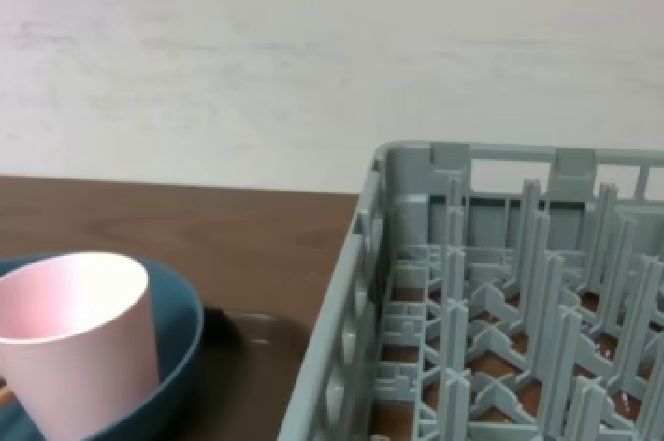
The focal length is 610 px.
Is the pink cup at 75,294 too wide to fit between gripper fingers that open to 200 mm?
no
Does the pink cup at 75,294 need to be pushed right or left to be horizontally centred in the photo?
right
